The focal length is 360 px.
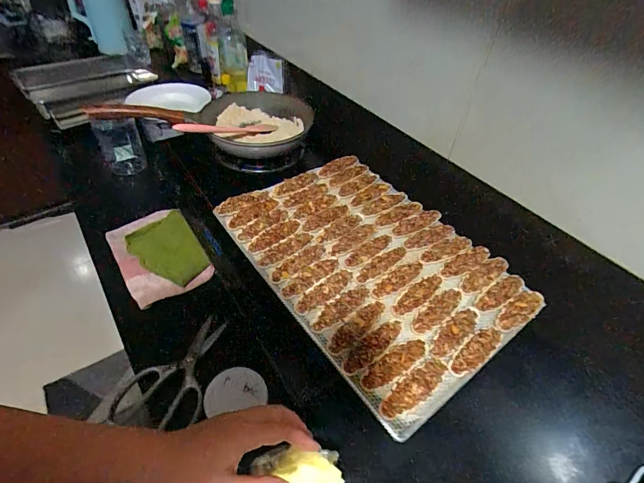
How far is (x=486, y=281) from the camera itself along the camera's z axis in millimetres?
554

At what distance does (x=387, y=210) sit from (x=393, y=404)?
1.132 ft

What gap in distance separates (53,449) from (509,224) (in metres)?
0.64

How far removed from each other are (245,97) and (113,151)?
0.38m

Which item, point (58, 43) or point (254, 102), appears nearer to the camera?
point (254, 102)

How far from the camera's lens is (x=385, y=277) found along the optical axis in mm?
543

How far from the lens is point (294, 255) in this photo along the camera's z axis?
0.56 m

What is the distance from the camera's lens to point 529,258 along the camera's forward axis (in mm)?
580

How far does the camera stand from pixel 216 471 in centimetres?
33.0

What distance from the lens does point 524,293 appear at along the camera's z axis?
0.55 meters

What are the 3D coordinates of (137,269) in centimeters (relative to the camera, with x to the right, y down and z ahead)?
(-35.0, 5.2, 68.9)

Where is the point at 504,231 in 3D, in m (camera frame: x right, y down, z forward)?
(0.300, -0.017, 0.597)

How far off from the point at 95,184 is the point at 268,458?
970 mm

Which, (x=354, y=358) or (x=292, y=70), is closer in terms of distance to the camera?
(x=354, y=358)

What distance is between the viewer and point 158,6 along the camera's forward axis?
1744mm

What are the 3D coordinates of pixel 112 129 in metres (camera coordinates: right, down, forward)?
(-0.529, -0.283, 0.917)

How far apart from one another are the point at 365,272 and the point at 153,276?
0.41 m

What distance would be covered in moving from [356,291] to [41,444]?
0.37m

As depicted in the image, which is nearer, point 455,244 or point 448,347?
point 448,347

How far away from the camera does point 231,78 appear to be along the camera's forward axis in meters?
1.16

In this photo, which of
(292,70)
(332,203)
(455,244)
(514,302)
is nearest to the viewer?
(514,302)

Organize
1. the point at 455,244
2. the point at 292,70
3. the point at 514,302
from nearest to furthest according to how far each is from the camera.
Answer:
the point at 514,302 → the point at 455,244 → the point at 292,70

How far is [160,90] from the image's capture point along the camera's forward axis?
3.509 ft
